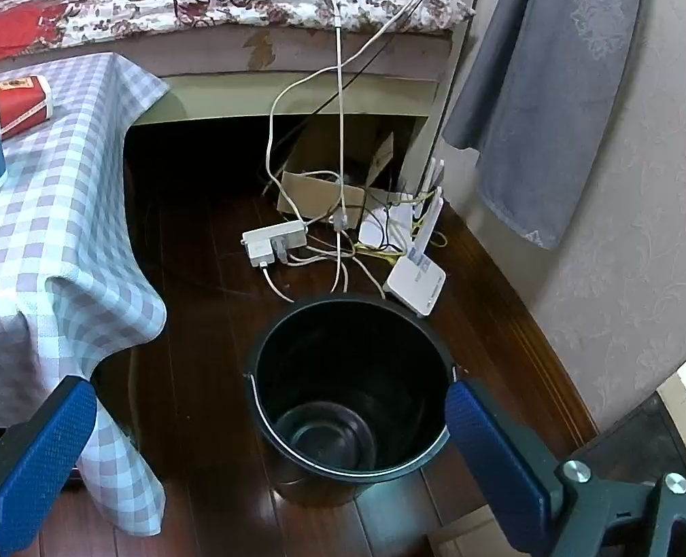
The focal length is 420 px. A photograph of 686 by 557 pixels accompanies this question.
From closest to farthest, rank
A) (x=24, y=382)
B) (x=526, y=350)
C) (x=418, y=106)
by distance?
(x=24, y=382), (x=526, y=350), (x=418, y=106)

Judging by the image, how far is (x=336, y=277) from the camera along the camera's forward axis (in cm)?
87.4

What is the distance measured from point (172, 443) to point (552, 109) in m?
0.730

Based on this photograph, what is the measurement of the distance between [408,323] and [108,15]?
0.678 metres

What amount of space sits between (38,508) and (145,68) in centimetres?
73.9

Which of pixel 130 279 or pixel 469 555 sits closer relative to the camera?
pixel 130 279

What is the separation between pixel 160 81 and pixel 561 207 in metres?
0.674

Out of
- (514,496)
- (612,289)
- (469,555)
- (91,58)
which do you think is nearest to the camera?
(514,496)

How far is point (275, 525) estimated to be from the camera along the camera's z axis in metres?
0.527

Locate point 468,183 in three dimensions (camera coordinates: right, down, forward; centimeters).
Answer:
(30.4, -22.0, 95.2)

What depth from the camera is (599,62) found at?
15.72 inches

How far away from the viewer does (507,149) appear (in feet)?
1.850

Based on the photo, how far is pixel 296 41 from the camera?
2.230 ft

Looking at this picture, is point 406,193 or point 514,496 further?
point 406,193

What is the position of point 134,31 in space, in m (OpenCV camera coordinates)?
(-0.329, -0.413, 0.539)

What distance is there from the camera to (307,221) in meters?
0.939

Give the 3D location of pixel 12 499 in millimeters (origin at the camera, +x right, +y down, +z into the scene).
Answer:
(-61, 45, 53)

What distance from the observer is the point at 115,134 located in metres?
0.460

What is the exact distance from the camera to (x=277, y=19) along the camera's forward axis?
24.67 inches

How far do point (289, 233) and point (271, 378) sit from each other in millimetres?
420

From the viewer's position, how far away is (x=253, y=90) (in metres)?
0.732

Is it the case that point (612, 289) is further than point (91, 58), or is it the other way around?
point (612, 289)

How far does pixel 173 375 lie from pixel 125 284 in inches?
15.61
